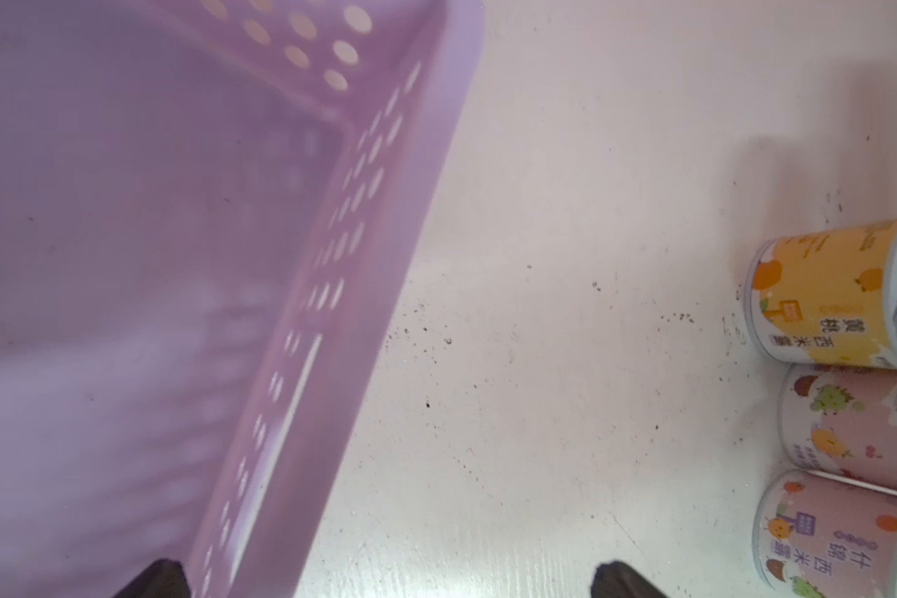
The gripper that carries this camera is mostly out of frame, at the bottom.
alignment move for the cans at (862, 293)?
Right 23.5 cm; up 1.3 cm.

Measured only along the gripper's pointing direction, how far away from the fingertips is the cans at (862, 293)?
About 13.7 cm.

